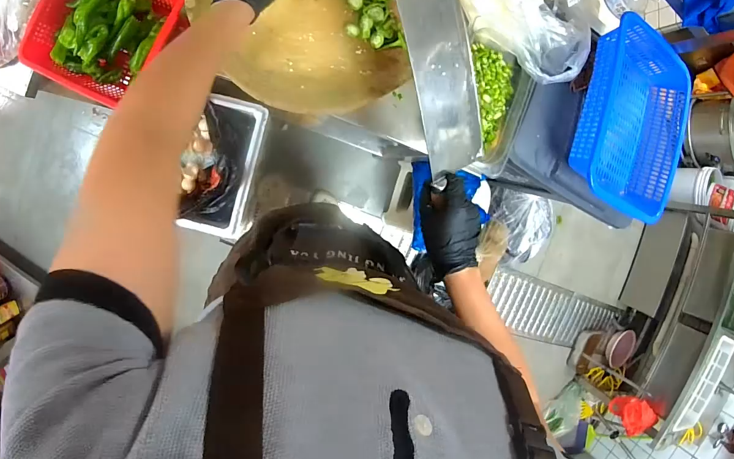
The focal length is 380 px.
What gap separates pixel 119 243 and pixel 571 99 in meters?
0.842

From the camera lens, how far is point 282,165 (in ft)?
4.572

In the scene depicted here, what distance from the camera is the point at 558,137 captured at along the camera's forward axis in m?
0.746

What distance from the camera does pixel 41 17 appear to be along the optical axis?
41.2 centimetres

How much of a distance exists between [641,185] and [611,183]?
92mm

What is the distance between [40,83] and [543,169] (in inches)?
41.90

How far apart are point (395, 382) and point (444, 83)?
0.337 meters

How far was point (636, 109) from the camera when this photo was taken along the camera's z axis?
2.438 ft

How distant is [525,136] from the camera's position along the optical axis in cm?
70.8

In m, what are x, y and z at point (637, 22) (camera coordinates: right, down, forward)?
(0.603, -0.418, 0.566)

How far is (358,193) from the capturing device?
1.520 m

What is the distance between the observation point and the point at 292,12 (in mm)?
499

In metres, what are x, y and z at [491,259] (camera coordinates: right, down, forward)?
(0.509, 0.127, 1.482)

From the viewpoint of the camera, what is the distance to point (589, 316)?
212.8cm

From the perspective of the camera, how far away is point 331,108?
564 mm

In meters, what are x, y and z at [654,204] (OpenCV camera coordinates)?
(0.708, -0.040, 0.723)
